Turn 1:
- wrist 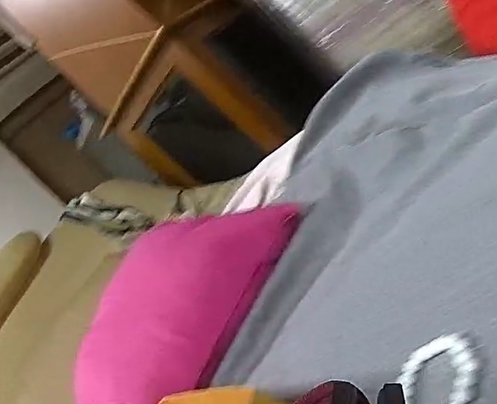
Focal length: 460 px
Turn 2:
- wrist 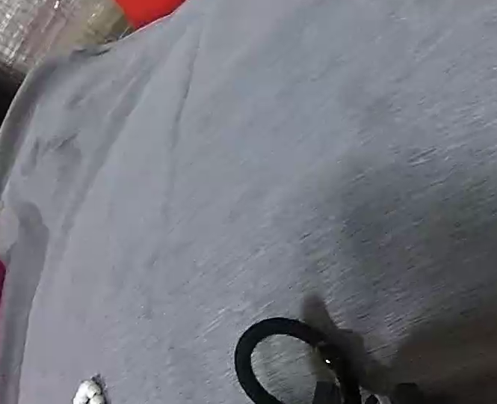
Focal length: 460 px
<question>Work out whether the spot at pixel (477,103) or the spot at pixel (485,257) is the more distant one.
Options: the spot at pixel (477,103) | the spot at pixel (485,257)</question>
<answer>the spot at pixel (477,103)</answer>
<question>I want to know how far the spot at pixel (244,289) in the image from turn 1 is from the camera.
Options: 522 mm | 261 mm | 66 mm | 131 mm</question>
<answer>522 mm</answer>
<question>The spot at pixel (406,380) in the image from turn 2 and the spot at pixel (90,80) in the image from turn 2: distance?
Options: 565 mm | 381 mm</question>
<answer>565 mm</answer>
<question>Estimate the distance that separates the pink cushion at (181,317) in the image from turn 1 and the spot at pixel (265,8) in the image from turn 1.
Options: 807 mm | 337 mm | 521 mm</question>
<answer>807 mm</answer>
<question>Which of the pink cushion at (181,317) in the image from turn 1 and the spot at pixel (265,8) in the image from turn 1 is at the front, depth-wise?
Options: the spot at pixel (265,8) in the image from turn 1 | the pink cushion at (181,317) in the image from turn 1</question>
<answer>the pink cushion at (181,317) in the image from turn 1</answer>
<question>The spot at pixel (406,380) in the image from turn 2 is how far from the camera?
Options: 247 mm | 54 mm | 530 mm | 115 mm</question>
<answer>115 mm</answer>
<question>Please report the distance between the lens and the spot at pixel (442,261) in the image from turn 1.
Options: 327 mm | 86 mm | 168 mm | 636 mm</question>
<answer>327 mm</answer>
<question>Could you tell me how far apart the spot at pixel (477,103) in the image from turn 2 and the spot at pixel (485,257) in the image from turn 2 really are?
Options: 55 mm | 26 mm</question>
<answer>55 mm</answer>
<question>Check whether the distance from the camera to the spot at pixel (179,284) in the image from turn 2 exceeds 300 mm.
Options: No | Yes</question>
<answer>No</answer>
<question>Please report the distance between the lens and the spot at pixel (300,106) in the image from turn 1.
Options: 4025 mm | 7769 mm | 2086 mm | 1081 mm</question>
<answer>1081 mm</answer>
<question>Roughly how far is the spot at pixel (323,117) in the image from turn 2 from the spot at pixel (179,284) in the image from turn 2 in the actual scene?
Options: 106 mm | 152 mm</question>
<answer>106 mm</answer>
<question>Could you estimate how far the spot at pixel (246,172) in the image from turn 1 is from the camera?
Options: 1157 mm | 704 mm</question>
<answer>1157 mm</answer>
